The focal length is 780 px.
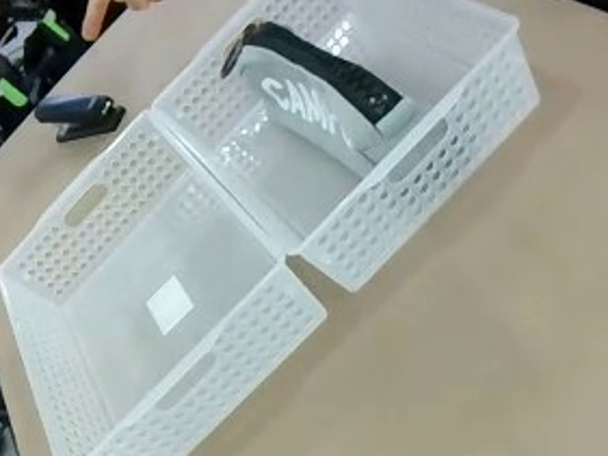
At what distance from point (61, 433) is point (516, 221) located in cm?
34.7

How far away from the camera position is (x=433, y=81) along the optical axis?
2.007 feet

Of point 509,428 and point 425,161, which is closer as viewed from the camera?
point 509,428

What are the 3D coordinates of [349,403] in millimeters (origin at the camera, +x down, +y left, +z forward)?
(111, -30, 491)

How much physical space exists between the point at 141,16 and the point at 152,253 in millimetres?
459

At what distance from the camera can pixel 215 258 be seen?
64.6 cm

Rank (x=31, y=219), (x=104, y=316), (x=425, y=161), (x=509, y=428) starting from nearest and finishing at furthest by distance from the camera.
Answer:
(x=509, y=428) < (x=425, y=161) < (x=104, y=316) < (x=31, y=219)

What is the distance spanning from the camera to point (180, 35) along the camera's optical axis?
924mm

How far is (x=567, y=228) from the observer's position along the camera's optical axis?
1.542 feet

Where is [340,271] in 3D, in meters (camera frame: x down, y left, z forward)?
(0.028, -0.025, 0.521)

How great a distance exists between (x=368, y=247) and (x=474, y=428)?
0.146 m

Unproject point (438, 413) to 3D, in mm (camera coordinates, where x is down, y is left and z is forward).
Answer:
(108, -80, 450)

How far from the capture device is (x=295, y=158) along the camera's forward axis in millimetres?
659

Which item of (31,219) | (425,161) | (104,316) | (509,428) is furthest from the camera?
(31,219)

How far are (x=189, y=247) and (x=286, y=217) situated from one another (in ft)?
0.336

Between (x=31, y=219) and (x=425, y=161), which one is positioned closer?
(x=425, y=161)

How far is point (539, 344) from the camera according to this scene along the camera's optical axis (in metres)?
0.438

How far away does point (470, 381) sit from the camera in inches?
17.75

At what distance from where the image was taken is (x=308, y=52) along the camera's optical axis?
56.7 cm

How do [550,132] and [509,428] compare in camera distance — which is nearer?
[509,428]

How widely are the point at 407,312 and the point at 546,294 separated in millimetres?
95

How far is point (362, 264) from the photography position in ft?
1.733

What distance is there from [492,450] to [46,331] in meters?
0.415
